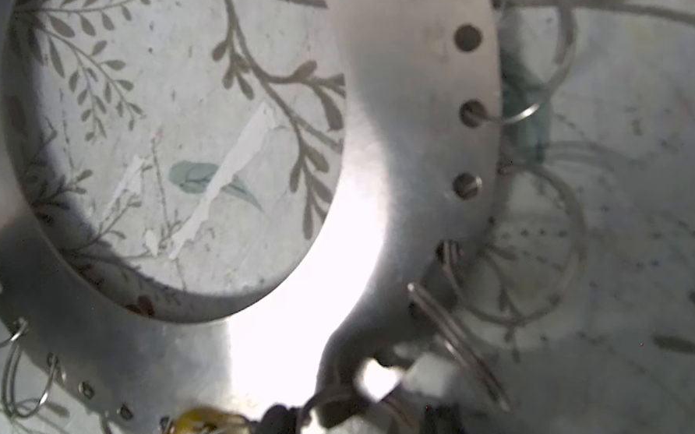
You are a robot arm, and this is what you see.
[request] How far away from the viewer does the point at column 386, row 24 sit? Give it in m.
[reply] Roughly 0.091 m from the viewpoint.
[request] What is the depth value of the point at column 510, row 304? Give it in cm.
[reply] 9.4 cm from the camera.
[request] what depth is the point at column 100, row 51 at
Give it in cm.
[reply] The camera is 12.1 cm from the point at column 100, row 51.
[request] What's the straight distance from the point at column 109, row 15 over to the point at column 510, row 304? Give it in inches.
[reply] My estimate is 4.1 in.
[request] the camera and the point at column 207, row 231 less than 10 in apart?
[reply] yes
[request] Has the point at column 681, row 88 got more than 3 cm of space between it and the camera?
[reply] yes
